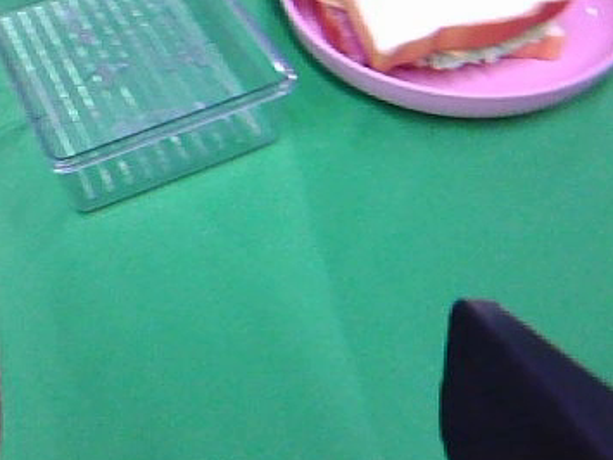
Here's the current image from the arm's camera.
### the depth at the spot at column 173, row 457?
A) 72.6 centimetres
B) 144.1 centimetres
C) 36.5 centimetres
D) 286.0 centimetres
C

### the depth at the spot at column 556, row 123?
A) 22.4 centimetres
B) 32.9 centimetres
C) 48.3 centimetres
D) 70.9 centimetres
C

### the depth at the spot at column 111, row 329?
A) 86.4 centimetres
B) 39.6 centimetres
B

